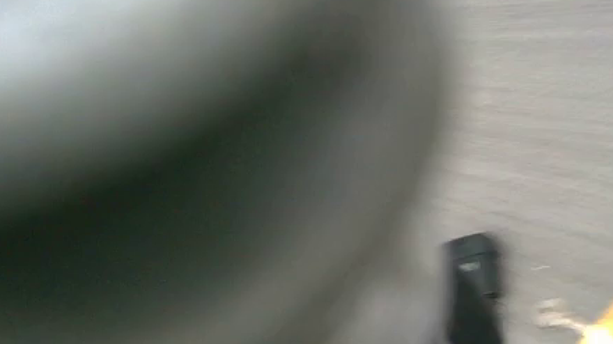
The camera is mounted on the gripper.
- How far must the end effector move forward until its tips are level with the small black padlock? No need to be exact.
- approximately 7 inches
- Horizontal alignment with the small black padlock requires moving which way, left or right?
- right
